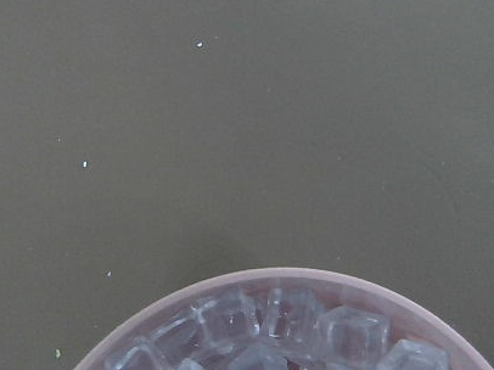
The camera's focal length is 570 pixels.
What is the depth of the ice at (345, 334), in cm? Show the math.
Real span ≈ 2.8 cm
Opposite edges: (317, 328), (387, 344)
Span in pixels = √((387 - 317)² + (344 - 328)²) = 72 px
Distance = focal length · real span / span in pixels = 570 · 2.8 / 72 = 22.2 cm
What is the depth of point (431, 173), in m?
0.324
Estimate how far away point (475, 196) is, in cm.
32.3
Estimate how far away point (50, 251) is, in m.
0.302
